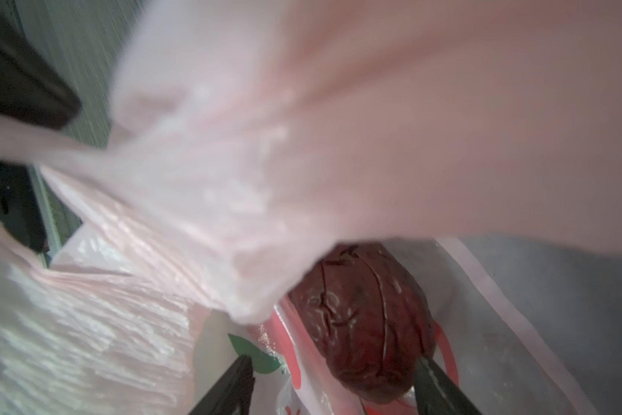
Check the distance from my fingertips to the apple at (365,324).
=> 17 mm
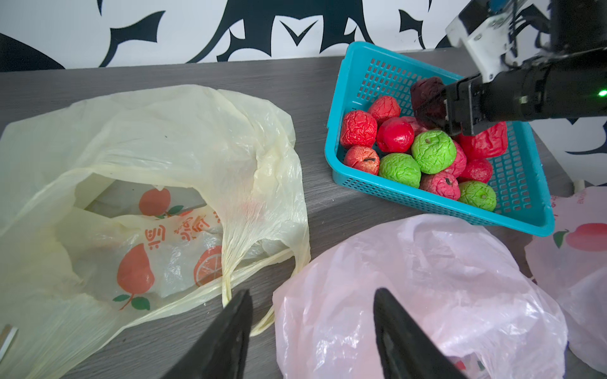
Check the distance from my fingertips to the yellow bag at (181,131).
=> 224 mm
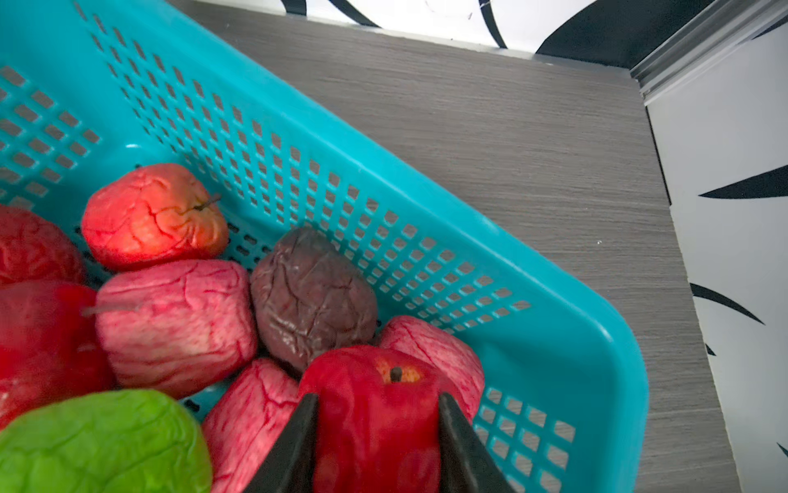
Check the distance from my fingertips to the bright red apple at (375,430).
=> 28 mm
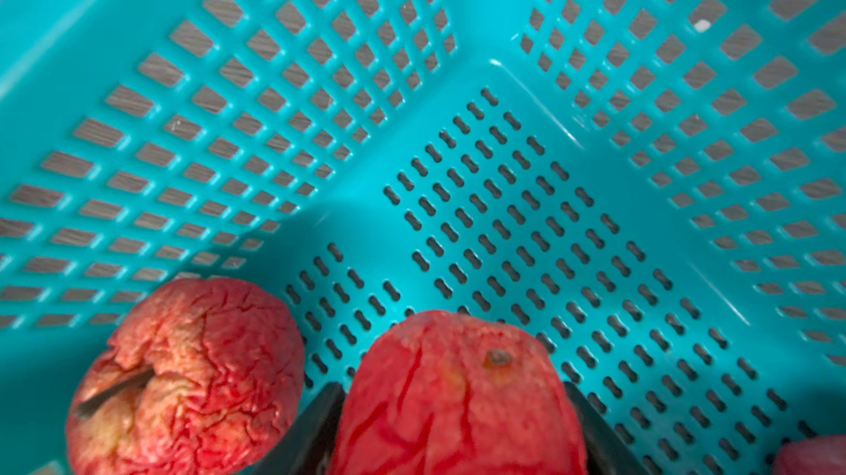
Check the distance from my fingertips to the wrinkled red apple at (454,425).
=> 31 mm
